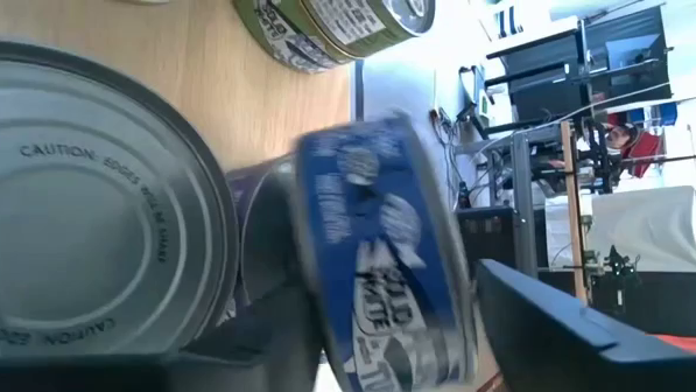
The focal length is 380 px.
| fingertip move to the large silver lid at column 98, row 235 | Left 73 mm; up 21 mm; back 17 mm |
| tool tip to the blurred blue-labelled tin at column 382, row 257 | 25 mm |
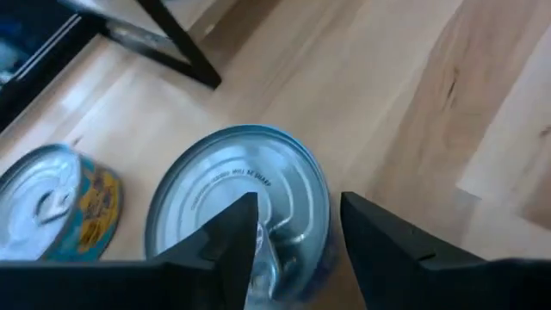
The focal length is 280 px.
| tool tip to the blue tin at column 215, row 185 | 44 mm |
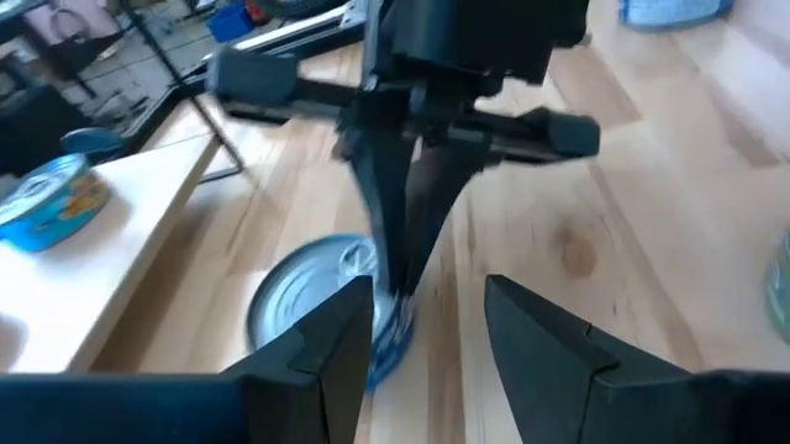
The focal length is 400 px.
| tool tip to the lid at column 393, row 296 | 94 mm |
